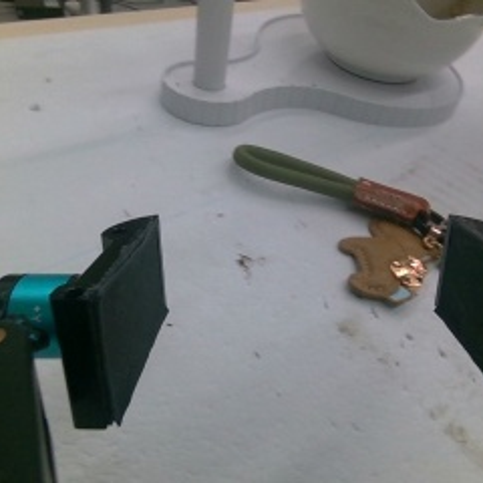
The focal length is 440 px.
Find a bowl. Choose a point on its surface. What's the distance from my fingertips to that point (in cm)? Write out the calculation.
Where the fingertips would meet: at (301, 270), depth ≈ 11.4 cm
Bowl: at (393, 39), depth ≈ 27.7 cm
Ahead = object depth - fingertip depth = 27.7 - 11.4 = 16.3 cm
Right of the fingertips ≈ 7.3 cm
Down from the fingertips ≈ -13.7 cm
Total distance = √(ahead² + right² + down²) = √(16.3² + 7.3² + (-13.7)²) = 22.5 cm
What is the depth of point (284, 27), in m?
0.369
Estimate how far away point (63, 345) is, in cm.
7.2
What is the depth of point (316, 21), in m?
0.301
